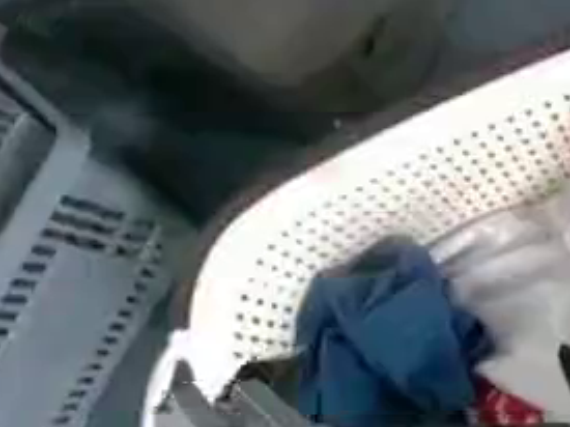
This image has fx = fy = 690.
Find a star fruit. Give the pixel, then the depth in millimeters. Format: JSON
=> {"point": null, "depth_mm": null}
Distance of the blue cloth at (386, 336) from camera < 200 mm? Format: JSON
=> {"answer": false}
